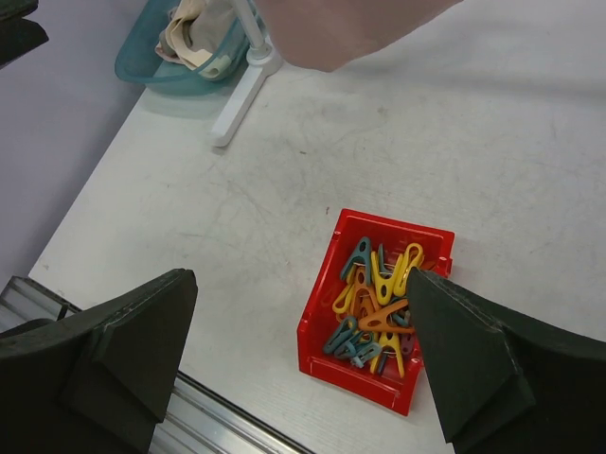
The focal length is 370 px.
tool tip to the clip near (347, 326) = 29.0cm
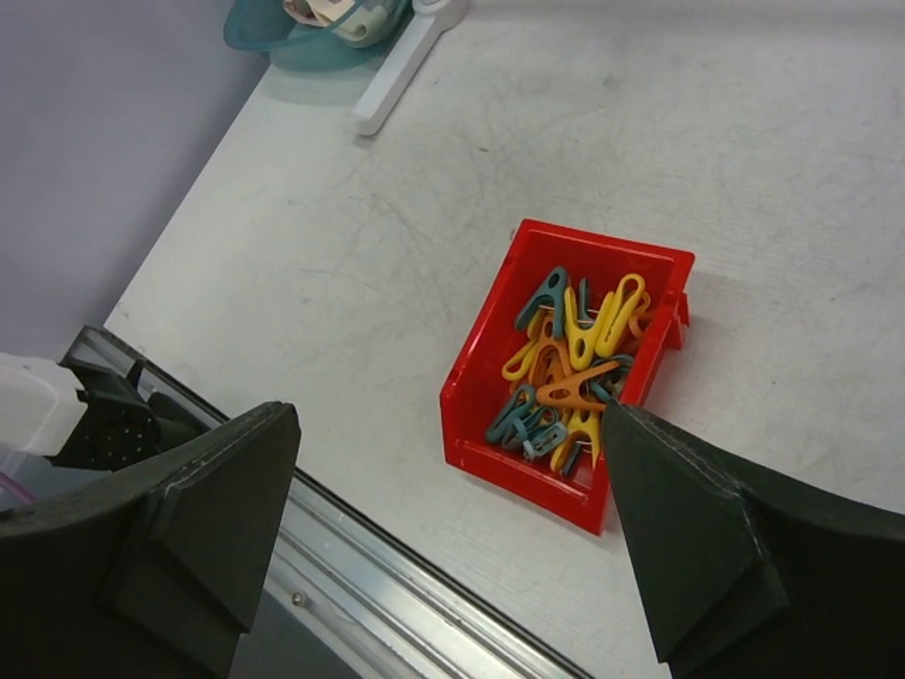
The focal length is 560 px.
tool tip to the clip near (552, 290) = 26.6cm
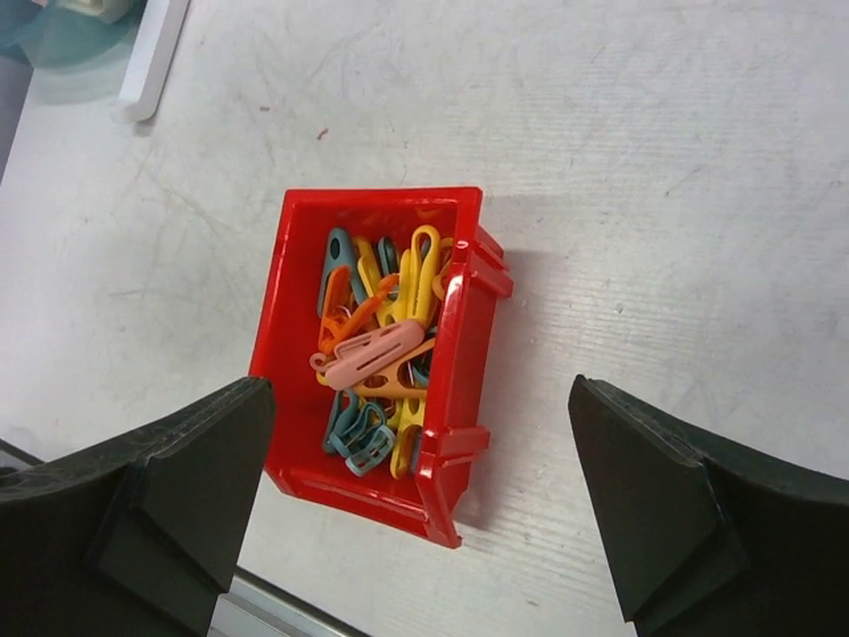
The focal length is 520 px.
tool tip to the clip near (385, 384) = 14.8cm
